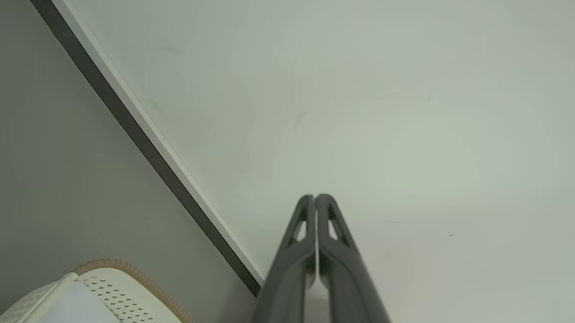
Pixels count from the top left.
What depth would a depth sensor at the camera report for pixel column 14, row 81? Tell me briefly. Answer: Close to 0.486 m.
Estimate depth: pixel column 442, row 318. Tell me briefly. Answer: About 0.808 m.
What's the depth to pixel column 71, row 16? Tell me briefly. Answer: 0.544 m or so.
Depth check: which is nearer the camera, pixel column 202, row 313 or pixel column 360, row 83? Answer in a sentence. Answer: Pixel column 360, row 83 is in front.
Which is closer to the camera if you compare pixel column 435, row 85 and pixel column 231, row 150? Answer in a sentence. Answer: Pixel column 435, row 85 is the nearer one.
